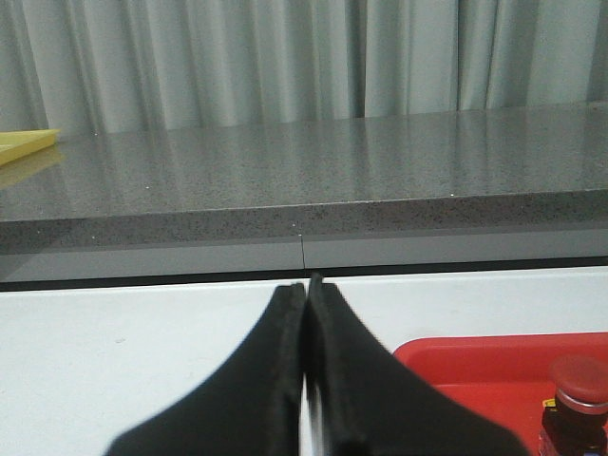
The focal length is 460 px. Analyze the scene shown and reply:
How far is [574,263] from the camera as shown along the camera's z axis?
21.61 inches

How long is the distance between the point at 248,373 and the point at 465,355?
0.347 meters

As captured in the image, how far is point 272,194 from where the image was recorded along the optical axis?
59.3cm

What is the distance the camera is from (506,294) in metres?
0.505

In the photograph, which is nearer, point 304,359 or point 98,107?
point 304,359

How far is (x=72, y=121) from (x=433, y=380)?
1096mm

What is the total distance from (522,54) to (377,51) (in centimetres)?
33.8

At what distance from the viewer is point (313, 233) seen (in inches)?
21.79

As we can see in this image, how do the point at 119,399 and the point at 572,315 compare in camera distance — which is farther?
the point at 572,315

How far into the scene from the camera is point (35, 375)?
438 mm

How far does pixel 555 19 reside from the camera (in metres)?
1.050

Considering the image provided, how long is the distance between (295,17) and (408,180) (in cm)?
62.8

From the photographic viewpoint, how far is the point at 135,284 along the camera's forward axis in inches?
23.49

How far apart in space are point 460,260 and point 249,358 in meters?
0.525

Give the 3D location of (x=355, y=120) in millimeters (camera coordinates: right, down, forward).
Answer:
(119, -203, 1089)

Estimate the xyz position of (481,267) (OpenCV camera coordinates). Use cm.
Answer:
(21.4, 7.3, 56.8)

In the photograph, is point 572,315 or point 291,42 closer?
point 572,315

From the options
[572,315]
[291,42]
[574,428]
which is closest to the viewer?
[574,428]

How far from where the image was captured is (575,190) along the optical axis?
512 millimetres

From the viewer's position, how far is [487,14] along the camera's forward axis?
1.028 meters

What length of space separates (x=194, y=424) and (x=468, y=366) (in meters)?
0.364

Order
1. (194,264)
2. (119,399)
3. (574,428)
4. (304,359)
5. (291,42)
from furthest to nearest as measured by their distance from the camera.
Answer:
(291,42) > (194,264) > (119,399) > (574,428) > (304,359)

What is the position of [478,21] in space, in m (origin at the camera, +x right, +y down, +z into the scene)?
(0.379, -0.406, 1.027)
